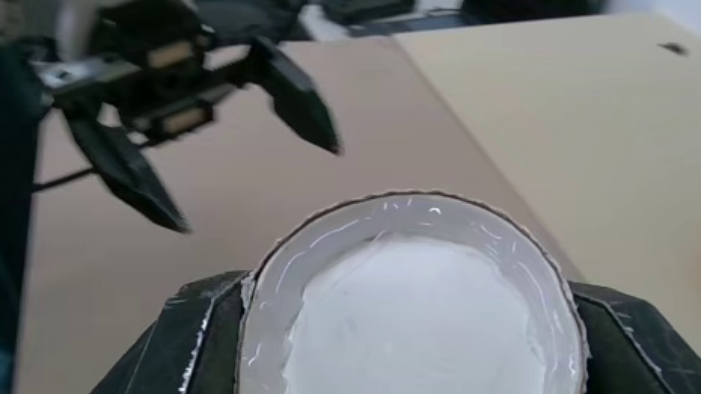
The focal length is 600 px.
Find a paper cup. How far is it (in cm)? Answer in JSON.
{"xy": [412, 367], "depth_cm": 8.2}
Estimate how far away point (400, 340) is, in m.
0.085
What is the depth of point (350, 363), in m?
0.084
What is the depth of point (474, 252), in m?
0.092
